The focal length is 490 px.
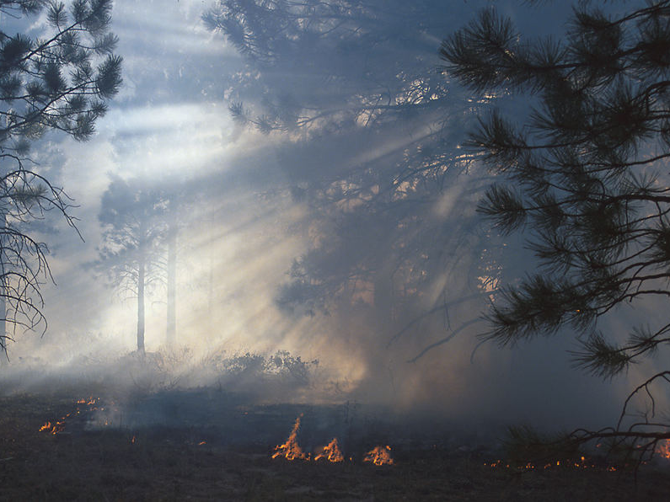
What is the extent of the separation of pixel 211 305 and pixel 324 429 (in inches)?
889

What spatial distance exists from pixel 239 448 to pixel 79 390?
302 inches

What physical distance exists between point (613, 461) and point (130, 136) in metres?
26.1

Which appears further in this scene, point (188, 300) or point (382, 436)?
point (188, 300)

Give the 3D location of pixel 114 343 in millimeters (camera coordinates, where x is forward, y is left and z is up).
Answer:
(30073, 13499, -5642)

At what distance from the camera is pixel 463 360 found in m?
19.4

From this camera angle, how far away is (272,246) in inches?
1224

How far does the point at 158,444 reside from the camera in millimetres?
10761

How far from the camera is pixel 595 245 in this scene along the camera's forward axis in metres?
4.39

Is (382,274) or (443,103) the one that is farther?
(382,274)

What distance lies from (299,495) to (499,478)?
3601mm

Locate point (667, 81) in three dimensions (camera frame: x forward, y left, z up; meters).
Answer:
(3.98, -2.70, 1.38)

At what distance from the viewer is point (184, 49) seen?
32571 mm

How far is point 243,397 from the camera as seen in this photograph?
16534 millimetres

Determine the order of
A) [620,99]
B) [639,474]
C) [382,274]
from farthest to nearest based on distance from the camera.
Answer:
[382,274] > [639,474] > [620,99]

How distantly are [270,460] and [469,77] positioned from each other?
332 inches

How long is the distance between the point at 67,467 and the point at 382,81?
50.3 feet

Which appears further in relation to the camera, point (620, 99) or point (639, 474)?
point (639, 474)

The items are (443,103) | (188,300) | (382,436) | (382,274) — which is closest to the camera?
(382,436)

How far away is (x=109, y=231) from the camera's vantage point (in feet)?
81.5

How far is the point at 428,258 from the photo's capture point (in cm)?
1845

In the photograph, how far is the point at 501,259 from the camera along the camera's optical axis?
15.7 m

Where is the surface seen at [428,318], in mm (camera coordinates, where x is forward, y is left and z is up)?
(21731, -4133, -2999)
